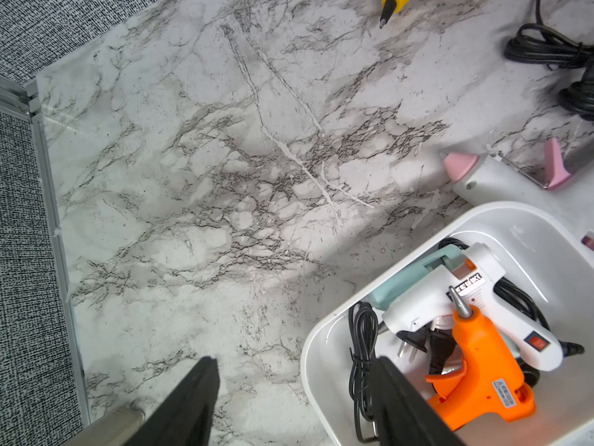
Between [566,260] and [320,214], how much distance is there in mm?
209

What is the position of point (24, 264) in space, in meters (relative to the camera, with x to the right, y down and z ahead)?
(-0.427, 0.060, 0.376)

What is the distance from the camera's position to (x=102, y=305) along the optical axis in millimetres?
338

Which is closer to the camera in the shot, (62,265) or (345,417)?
(345,417)

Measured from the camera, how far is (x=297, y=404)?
0.280 metres

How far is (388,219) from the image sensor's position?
27.6cm

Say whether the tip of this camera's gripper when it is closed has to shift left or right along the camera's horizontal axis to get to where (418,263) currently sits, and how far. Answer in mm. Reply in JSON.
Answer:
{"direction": "right", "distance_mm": 114}

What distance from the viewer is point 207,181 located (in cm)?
32.1

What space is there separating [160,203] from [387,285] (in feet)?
0.976

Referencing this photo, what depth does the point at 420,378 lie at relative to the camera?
0.254 m

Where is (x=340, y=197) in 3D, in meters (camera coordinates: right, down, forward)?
(0.050, -0.027, 0.287)

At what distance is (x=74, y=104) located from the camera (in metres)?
0.374

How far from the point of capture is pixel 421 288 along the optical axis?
213mm

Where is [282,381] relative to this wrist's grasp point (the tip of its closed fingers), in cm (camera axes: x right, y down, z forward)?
(-1.4, 12.0, 19.1)

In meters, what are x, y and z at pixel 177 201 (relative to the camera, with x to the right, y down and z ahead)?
(-0.159, -0.026, 0.327)

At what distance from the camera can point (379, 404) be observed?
3.28 inches

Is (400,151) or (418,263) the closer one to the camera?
(418,263)

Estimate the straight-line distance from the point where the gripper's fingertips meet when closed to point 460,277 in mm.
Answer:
174

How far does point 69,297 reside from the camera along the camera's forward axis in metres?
0.357

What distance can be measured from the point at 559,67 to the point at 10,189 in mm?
742

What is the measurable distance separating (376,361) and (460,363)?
0.189 m

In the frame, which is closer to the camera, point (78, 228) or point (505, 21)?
point (505, 21)

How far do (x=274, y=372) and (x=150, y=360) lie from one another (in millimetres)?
170

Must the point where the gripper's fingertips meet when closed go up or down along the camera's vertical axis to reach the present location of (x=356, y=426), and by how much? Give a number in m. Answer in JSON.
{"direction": "down", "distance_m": 0.128}

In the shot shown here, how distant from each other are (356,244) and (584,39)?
289 millimetres

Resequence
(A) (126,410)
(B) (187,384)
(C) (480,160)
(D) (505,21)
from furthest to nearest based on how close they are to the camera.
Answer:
(A) (126,410)
(D) (505,21)
(C) (480,160)
(B) (187,384)

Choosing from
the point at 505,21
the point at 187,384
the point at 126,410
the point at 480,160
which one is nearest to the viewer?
the point at 187,384
